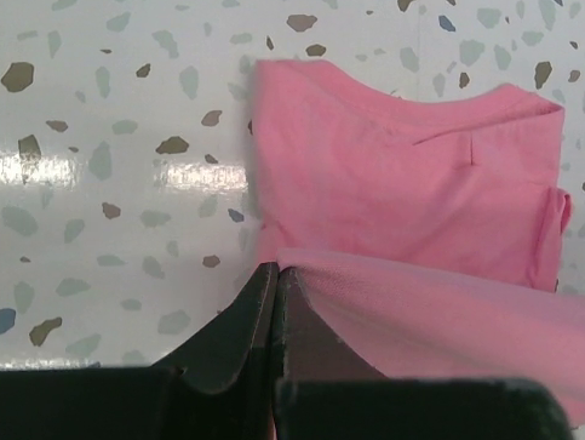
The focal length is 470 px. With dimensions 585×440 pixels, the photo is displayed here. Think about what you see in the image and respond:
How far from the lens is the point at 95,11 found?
271 mm

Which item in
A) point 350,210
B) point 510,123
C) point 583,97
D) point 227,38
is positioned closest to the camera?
point 227,38

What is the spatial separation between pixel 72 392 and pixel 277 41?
0.972 ft

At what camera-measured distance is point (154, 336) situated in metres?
0.285

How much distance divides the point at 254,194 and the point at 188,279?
0.066 m

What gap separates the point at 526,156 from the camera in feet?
1.132

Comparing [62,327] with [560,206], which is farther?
[560,206]

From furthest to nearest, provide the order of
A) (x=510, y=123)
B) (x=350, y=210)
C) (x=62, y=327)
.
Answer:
(x=510, y=123) → (x=350, y=210) → (x=62, y=327)

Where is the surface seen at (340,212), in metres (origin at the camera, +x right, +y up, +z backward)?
(0.032, 0.005, -0.310)

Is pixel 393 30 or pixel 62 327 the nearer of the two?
pixel 62 327

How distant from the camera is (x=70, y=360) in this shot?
0.896 ft

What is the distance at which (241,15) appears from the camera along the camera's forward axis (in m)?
0.294

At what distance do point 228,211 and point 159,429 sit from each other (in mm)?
262

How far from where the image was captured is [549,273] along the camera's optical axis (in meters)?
0.345

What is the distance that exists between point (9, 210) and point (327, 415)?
0.280 metres

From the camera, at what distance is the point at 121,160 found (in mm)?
277

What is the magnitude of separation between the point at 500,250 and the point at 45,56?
32.8 centimetres

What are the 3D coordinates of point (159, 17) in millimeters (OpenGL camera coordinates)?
(-81, 122, -281)

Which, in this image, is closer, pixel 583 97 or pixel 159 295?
pixel 159 295

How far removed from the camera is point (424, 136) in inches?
13.02

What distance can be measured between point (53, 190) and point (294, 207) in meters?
0.139

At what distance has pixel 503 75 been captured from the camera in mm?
348

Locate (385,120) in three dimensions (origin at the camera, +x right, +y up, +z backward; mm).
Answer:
(64, 69, -322)
